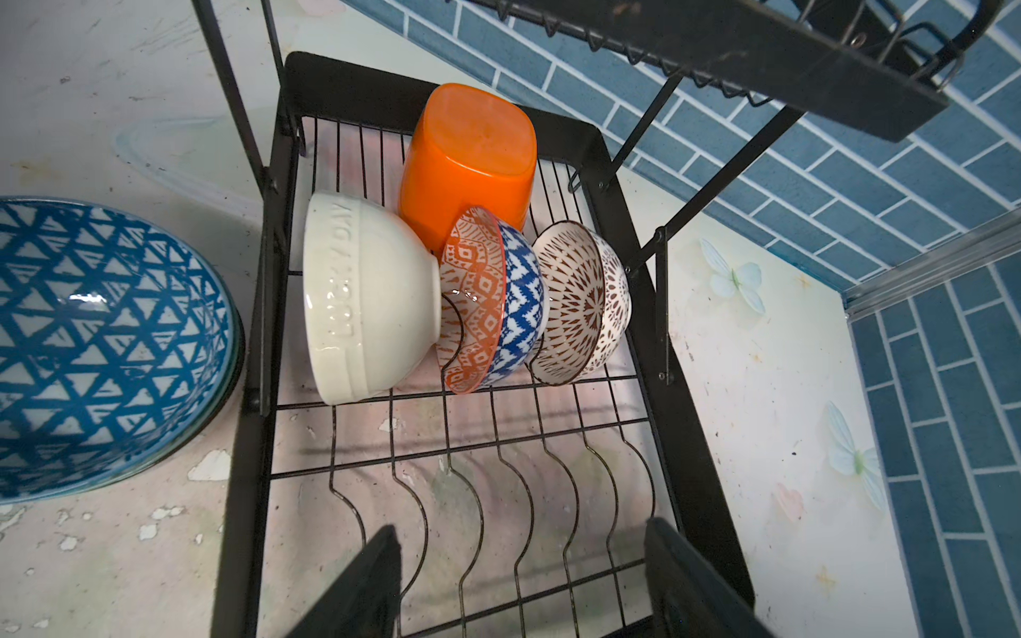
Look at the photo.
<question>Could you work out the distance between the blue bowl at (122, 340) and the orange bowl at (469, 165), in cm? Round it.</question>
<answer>About 21 centimetres, straight-line.</answer>
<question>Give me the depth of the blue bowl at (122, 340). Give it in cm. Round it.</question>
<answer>Depth: 19 centimetres.</answer>
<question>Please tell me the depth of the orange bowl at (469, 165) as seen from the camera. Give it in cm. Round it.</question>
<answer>Depth: 24 centimetres.</answer>
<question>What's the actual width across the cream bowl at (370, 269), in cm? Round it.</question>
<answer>About 7 centimetres.</answer>
